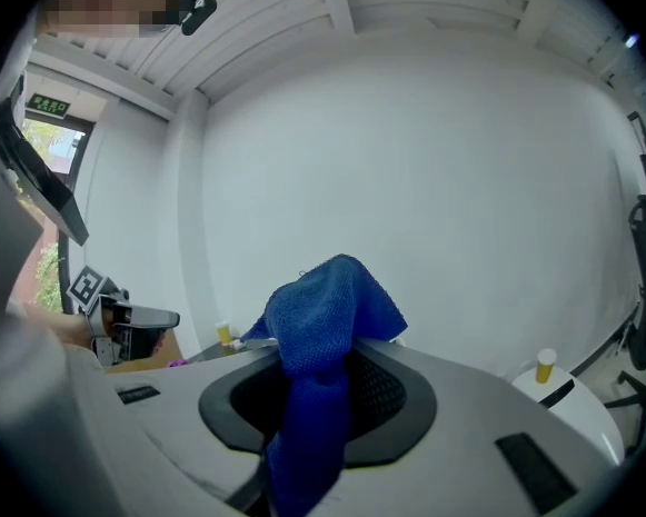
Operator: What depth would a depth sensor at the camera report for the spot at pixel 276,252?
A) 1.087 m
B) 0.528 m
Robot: A)
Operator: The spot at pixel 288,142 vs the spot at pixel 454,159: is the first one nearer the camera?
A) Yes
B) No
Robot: B)
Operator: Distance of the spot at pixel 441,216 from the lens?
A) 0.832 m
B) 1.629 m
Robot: A)
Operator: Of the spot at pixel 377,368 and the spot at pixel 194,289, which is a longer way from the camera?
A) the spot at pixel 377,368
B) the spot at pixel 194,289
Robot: B)
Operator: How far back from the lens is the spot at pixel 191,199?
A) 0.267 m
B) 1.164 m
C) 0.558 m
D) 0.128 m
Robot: B)
